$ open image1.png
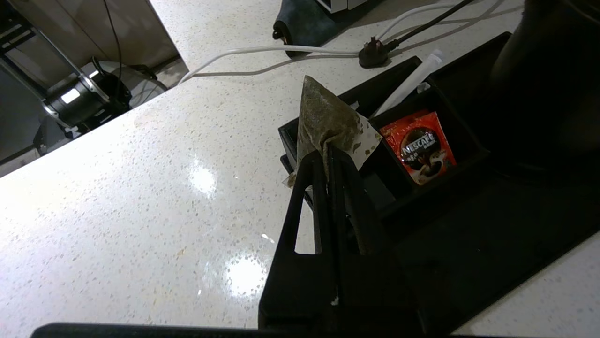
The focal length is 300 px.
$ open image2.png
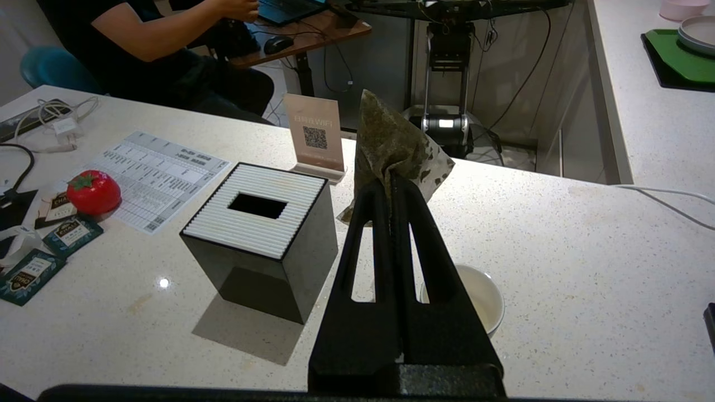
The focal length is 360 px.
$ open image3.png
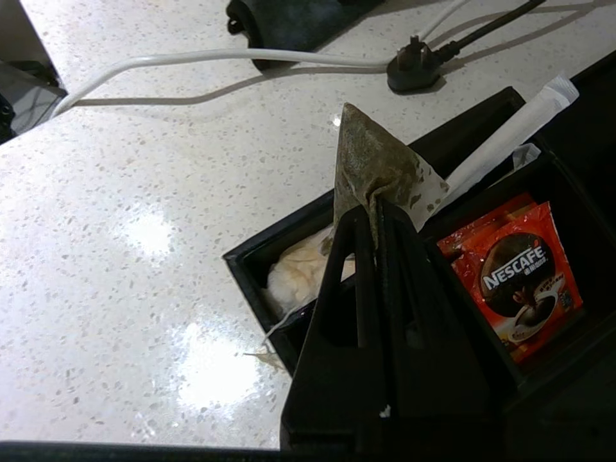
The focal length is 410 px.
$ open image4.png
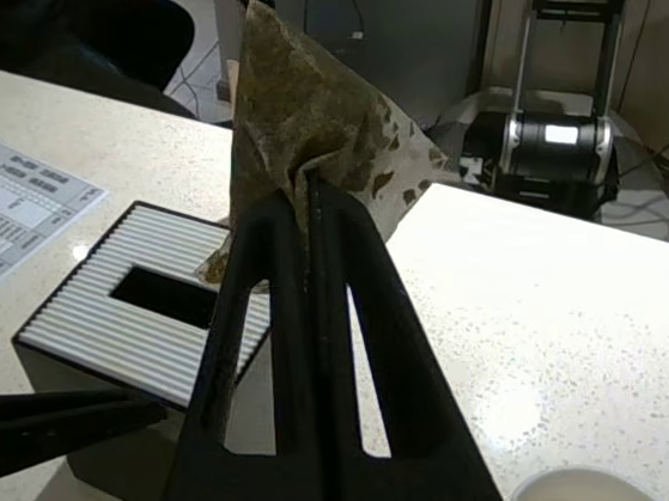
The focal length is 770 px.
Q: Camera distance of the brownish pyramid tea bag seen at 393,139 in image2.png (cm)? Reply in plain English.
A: Roughly 12.2 cm.
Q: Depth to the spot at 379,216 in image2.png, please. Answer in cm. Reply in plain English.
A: Looks like 11.2 cm.
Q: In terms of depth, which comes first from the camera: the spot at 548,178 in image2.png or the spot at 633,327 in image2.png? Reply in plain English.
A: It looks like the spot at 633,327 in image2.png is nearer.
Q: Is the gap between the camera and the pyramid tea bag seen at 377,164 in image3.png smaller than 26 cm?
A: yep
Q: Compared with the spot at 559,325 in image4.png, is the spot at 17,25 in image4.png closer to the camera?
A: nope
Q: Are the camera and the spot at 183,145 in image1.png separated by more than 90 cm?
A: nope
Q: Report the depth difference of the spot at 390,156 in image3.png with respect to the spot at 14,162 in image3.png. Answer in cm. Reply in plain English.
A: -19.6 cm, approximately.
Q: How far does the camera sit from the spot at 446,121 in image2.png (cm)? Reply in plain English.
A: It's about 131.0 cm away.
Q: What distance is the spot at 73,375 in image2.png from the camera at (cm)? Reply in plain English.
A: About 45.9 cm from the camera.
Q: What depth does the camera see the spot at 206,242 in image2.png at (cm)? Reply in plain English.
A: Somewhere near 40.7 cm.
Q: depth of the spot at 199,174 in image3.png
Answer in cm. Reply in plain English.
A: About 30.3 cm.
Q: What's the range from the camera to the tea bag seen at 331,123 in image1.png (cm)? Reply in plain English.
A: 12.5 cm, roughly.
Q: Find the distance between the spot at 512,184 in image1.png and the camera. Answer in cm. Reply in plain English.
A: 32.6 cm.
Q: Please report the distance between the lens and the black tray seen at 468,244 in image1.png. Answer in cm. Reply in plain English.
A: Looks like 30.6 cm.
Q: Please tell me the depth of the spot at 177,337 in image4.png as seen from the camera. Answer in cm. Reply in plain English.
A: The depth is 42.1 cm.
